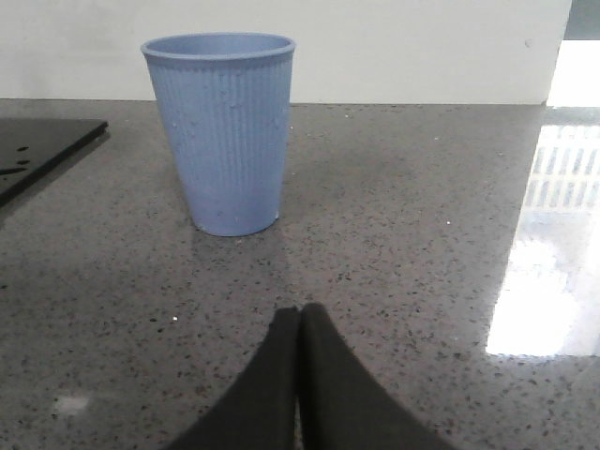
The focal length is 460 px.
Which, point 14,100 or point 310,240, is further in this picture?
point 14,100

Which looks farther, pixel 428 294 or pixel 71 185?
pixel 71 185

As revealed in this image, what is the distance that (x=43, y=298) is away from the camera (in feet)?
0.76

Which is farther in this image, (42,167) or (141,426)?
(42,167)

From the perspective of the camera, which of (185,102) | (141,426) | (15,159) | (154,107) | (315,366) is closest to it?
(315,366)

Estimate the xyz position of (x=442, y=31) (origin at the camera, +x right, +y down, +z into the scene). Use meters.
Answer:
(0.150, -0.198, 0.498)

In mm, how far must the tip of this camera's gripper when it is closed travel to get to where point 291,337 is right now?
24

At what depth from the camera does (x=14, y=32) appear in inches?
20.91

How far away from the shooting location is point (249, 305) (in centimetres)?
22.5

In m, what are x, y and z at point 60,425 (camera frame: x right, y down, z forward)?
(-0.088, 0.076, 0.168)

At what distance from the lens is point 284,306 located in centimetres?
22.4

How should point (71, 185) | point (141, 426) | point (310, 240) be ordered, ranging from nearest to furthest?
point (141, 426), point (310, 240), point (71, 185)

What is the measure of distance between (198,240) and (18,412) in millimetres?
127

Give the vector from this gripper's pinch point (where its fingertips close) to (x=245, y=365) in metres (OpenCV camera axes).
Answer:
(-0.025, 0.030, 0.074)

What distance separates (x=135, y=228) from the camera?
290 millimetres

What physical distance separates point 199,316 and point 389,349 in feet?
0.29

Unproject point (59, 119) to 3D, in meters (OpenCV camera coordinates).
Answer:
(-0.242, -0.095, 0.459)

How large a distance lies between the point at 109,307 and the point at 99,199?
0.421 ft

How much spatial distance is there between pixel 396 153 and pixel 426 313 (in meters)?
0.21

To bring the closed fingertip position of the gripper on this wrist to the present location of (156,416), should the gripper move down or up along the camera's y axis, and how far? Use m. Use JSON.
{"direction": "down", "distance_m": 0.042}

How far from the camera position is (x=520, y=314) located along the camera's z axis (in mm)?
218

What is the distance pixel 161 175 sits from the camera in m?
0.36

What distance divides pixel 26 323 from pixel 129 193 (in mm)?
137

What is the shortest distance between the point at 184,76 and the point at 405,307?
0.507 feet

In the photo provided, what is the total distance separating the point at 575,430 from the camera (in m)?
0.16

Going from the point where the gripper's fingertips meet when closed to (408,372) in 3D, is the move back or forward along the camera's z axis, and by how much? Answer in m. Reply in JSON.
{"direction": "forward", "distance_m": 0.071}

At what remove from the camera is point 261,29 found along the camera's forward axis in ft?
1.69
